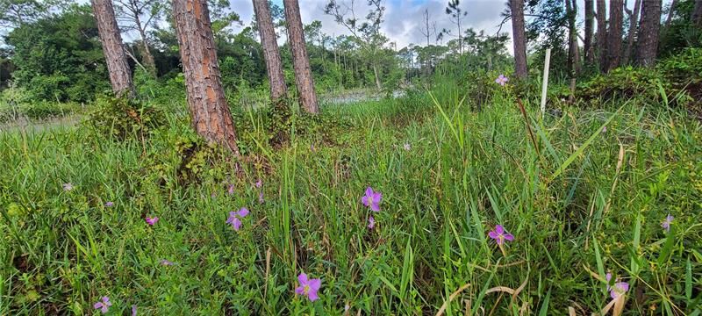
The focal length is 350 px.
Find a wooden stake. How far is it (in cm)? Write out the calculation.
Location: (545, 80)
Edge pixels: (541, 117), (548, 48)
Size in the image = √((548 − 541)² + (117 − 48)²) = 69 px
Physical size ≈ 90.0 cm
Depth = focal length × physical size / size in the image = 350 × 90.0 / 69 = 456.5 cm
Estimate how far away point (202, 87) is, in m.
6.551
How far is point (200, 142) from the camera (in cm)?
646.1
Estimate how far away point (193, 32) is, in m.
6.403
